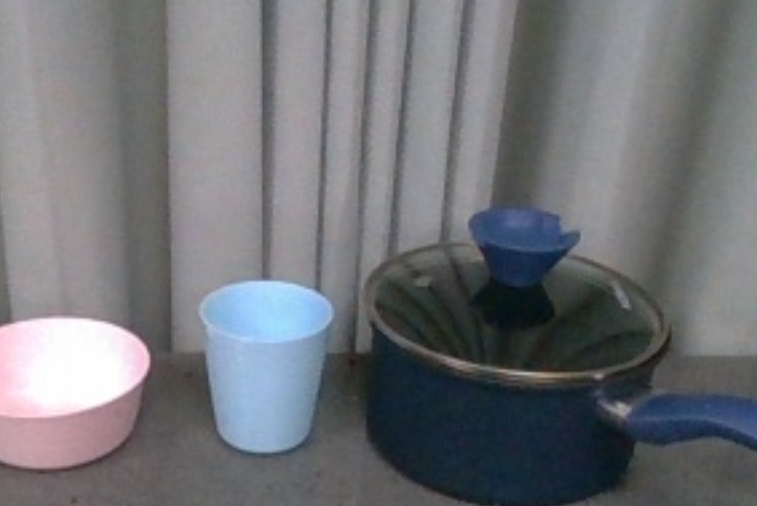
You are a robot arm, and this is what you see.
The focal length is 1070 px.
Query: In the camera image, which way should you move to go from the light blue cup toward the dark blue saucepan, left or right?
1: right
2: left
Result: 1
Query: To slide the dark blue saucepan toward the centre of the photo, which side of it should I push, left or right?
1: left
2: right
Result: 2
